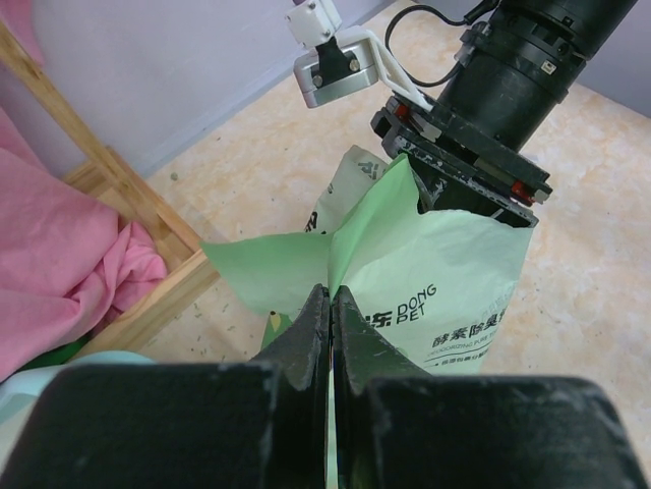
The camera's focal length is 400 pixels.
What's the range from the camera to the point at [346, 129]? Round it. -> 59 centimeters.
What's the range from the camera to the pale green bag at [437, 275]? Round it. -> 21 centimeters.
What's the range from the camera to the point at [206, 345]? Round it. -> 45 centimeters.
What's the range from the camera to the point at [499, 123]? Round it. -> 21 centimeters.
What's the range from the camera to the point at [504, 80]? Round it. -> 20 centimeters.
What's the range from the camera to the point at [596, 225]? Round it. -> 49 centimeters.
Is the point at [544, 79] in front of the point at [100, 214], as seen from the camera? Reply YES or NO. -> YES.
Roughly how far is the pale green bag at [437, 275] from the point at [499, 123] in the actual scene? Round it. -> 9 centimeters.
